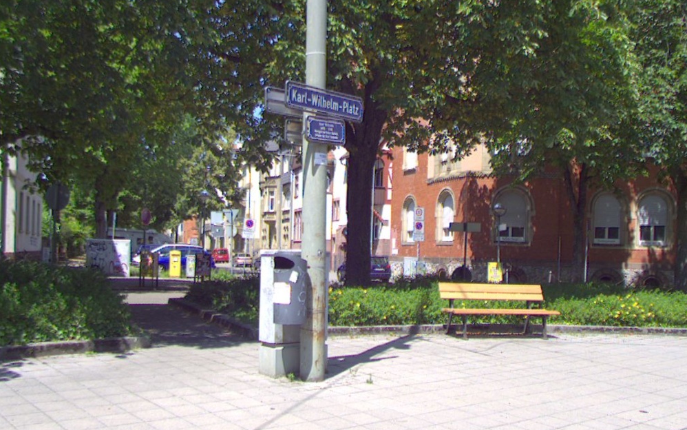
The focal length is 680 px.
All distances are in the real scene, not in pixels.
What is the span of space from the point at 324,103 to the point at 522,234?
27.2 m

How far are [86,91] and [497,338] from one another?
23.3ft

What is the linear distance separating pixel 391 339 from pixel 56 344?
4754mm

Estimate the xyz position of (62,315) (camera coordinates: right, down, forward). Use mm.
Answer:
(-3509, 1214, 8356)

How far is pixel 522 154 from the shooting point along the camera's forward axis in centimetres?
3295

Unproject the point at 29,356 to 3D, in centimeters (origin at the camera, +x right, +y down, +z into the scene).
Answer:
(-344, 149, 728)

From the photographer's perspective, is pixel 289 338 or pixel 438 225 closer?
pixel 289 338

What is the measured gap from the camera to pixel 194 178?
5351cm

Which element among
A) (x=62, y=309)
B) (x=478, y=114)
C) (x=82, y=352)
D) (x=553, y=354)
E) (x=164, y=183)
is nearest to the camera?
(x=82, y=352)

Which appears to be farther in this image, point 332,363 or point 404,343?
point 404,343

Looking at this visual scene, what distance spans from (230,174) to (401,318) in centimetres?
3607

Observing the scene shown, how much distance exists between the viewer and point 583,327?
12.4m

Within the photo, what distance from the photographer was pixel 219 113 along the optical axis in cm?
1171

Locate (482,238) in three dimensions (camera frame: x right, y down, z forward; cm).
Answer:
(654, 110, 3258)

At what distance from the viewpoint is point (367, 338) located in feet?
33.0

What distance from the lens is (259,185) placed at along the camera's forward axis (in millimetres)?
73989

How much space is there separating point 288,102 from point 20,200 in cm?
2529

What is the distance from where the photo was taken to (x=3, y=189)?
84.6 ft

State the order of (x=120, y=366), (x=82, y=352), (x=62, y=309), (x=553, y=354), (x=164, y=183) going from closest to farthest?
(x=120, y=366) < (x=82, y=352) < (x=62, y=309) < (x=553, y=354) < (x=164, y=183)

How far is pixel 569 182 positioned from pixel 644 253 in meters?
6.02

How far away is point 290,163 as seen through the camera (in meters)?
63.2

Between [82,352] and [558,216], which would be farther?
[558,216]

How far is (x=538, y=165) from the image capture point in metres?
29.1
